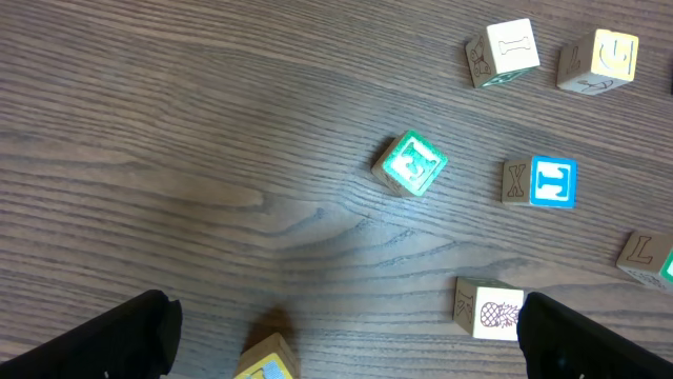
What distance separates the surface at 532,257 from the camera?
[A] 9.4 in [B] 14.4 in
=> A
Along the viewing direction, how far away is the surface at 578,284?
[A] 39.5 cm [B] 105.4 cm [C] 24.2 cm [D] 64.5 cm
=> C
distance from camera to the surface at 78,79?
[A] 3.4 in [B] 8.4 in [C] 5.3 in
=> B
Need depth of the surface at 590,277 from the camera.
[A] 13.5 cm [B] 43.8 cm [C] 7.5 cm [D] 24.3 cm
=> D
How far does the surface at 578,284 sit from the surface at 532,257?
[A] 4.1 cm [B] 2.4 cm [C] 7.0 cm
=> A
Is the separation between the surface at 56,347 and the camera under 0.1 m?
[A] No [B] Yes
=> B
